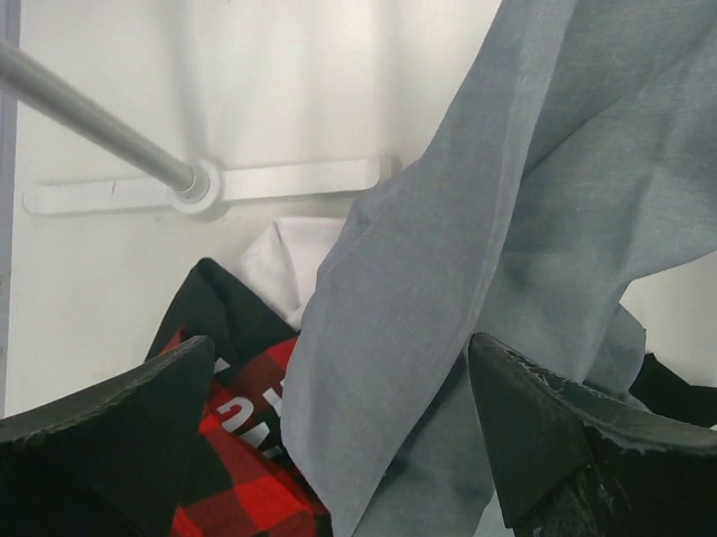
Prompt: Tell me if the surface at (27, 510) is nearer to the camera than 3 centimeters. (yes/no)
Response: No

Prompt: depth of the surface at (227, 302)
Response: 32.1 centimeters

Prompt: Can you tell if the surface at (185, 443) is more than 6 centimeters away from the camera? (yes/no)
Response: Yes

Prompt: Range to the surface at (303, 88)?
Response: 43.0 centimeters

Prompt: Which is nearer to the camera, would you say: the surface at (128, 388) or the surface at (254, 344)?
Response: The surface at (128, 388)

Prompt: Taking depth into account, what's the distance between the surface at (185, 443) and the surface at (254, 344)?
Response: 19.8 centimeters

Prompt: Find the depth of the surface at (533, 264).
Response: 17.6 centimeters

